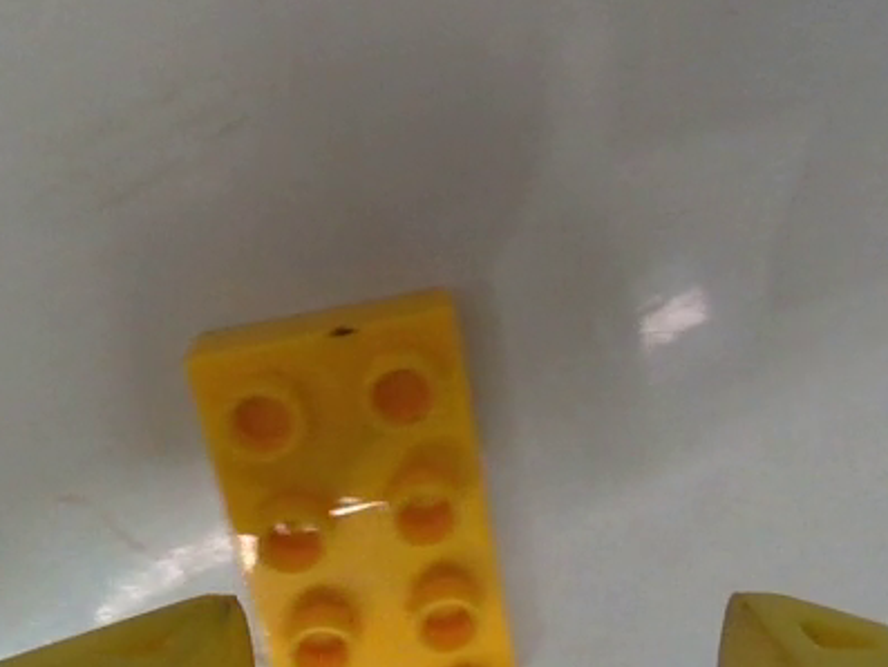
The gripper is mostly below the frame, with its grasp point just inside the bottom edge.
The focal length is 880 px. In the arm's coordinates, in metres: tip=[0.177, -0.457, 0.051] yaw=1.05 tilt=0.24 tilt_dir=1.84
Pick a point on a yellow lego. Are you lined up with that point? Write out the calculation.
Yellow lego: pixel (359, 524)
Spot straight below the gripper: (460, 553)
Error right in the image ≈ -0.012 m
Error up in the image ≈ 0.006 m
Image right, in the arm's axes = (cos(yaw), sin(yaw)) = (cos(1.05), sin(1.05)) = (0.498, 0.867)
Image up, in the arm's axes = (-sin(yaw), cos(yaw)) = (-0.867, 0.498)
Move = error right · image right + error up · image up = -0.012 · (0.498, 0.867) + 0.006 · (-0.867, 0.498) = (-0.011, -0.007) m
New position = tip + move = (0.177, -0.457) + (-0.011, -0.007) = (0.166, -0.464) m
Length of the move = √((-0.011)² + (-0.007)²) = 0.013 m
Lined up (within 0.02 m)? 0.013 < 0.02, so yes
